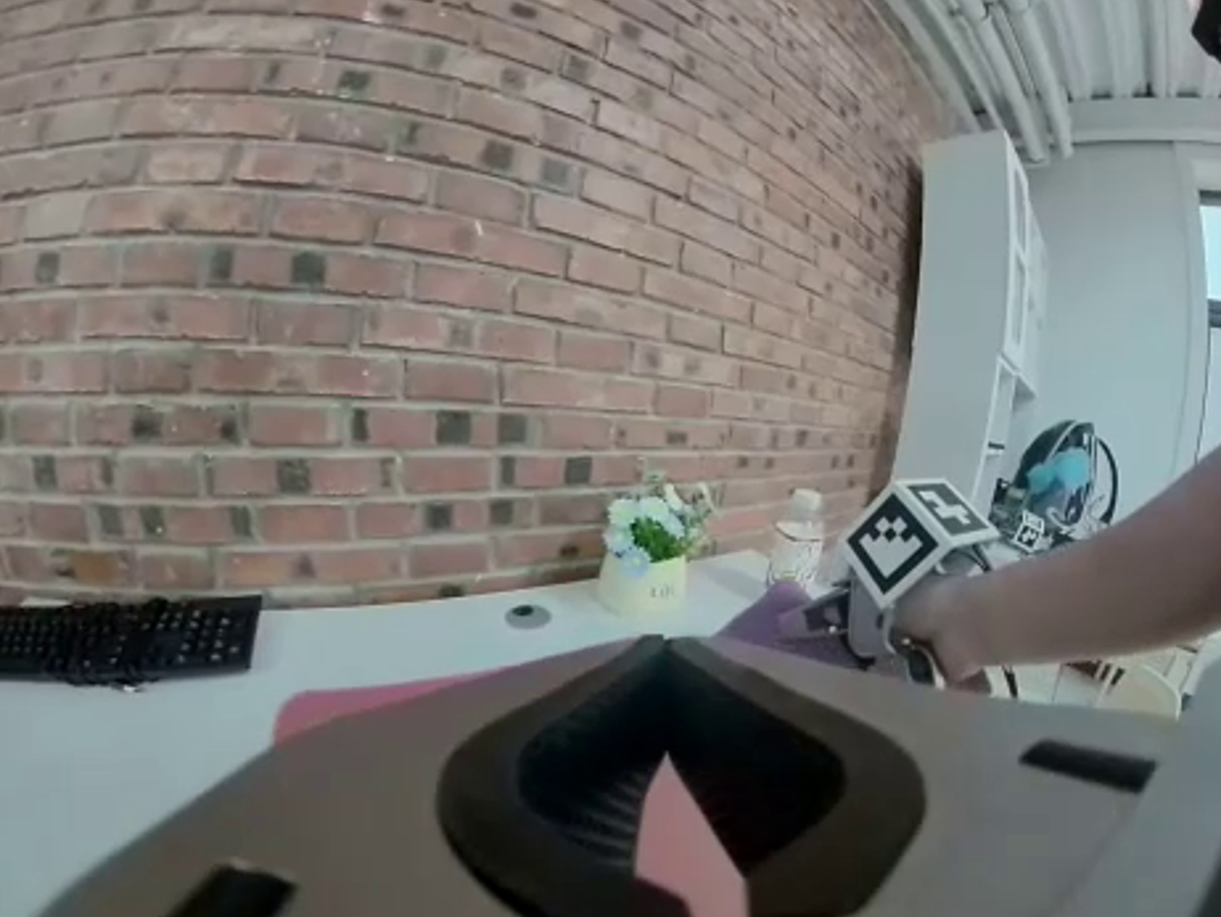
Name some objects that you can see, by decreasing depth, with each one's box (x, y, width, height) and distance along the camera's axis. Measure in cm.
white shelf cabinet: [893, 132, 156, 378], 84.6 cm
clear plastic bottle: [769, 489, 56, 98], 54.4 cm
potted flower plant: [597, 478, 117, 140], 48.1 cm
purple cloth: [716, 581, 140, 88], 37.1 cm

